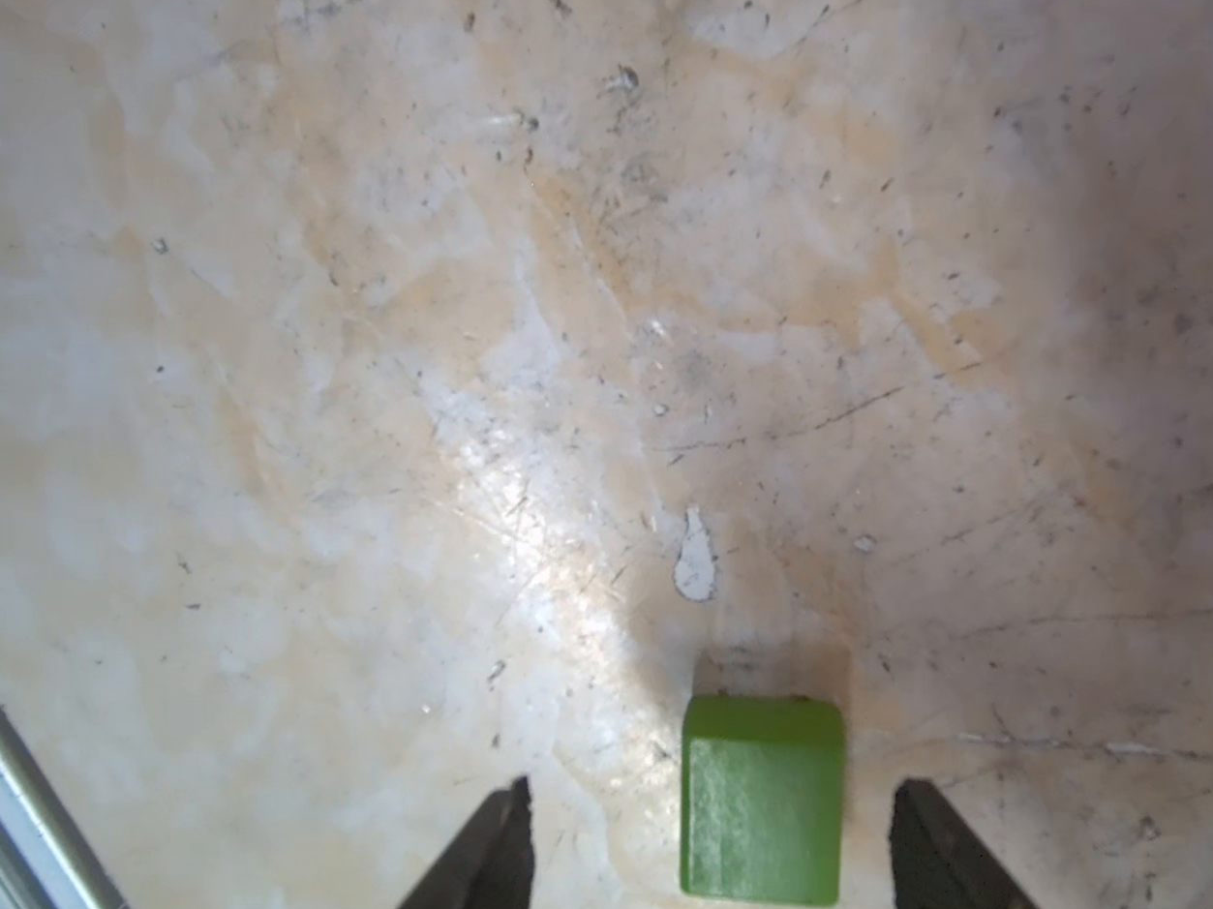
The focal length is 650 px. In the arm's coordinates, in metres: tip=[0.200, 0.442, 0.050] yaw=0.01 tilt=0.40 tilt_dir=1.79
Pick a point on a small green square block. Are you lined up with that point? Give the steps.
Small green square block: pixel (765, 751)
Where the gripper would land: (713, 757)
Offset right in the image ≈ 0.009 m
Offset up in the image ≈ 0.002 m
Image right, in the arm's axes = (cos(yaw), sin(yaw)) = (cos(0.01), sin(0.01)) = (1.000, 0.010)
Image up, in the arm's axes = (-sin(yaw), cos(yaw)) = (-0.010, 1.000)
Move = offset right × image right + offset up × image up = 0.009 × (1.000, 0.010) + 0.002 × (-0.010, 1.000) = (0.009, 0.002) m
Goal = tip + move = (0.200, 0.442) + (0.009, 0.002) = (0.209, 0.444) m
Distance to move = √(0.009² + 0.002²) = 0.009 m
Lined up (within 0.02 m)? 0.009 < 0.02, so yes
